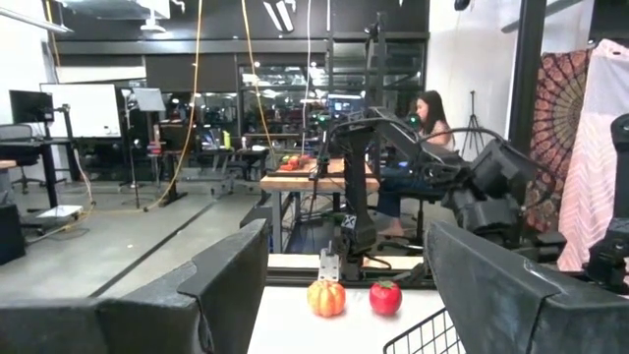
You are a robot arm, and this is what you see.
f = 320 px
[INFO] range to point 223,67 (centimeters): 472
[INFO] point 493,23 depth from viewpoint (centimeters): 445
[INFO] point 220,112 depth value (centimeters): 475
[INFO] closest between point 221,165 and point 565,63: point 565,63
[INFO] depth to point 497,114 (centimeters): 461
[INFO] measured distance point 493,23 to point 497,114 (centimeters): 128
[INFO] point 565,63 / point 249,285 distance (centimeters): 364
